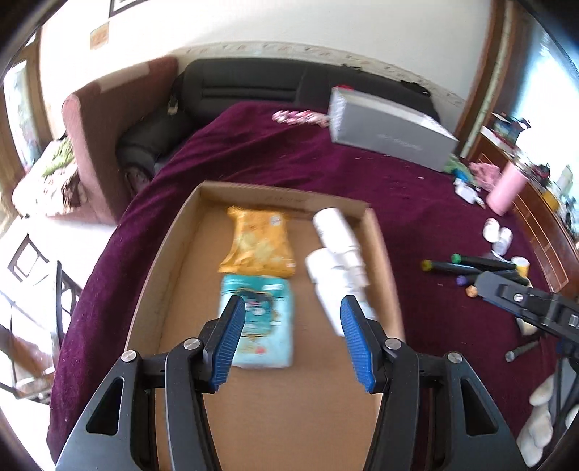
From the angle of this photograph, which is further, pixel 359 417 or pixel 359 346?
pixel 359 417

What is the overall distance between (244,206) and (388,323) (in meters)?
0.194

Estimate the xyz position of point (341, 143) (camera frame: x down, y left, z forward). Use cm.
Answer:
(-20.8, -10.5, 41.4)

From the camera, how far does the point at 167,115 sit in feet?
3.343

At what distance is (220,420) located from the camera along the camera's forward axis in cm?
12.1

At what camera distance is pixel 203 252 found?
215 millimetres

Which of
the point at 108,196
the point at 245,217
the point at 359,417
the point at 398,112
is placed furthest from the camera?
the point at 108,196

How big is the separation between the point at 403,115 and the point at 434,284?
48.4cm

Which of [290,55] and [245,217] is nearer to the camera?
[245,217]

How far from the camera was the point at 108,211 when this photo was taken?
0.969m

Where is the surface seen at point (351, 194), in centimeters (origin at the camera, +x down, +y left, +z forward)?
(-7.5, -9.0, 31.3)

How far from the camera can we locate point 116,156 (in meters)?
0.870

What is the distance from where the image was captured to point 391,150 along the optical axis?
0.407 m

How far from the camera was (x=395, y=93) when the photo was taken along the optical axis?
42.61 inches

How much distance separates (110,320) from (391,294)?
10.17 inches

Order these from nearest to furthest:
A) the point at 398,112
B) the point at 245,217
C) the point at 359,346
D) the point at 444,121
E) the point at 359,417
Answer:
1. the point at 359,346
2. the point at 359,417
3. the point at 245,217
4. the point at 398,112
5. the point at 444,121

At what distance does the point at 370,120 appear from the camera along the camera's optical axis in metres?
0.363

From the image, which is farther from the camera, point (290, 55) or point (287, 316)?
point (290, 55)

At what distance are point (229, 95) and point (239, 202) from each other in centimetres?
129.1

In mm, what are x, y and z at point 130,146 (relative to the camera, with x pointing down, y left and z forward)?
(-514, 841, 852)

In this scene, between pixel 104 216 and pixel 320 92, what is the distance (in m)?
1.526

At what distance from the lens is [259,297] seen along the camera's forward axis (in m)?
0.173

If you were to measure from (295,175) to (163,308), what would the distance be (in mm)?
253
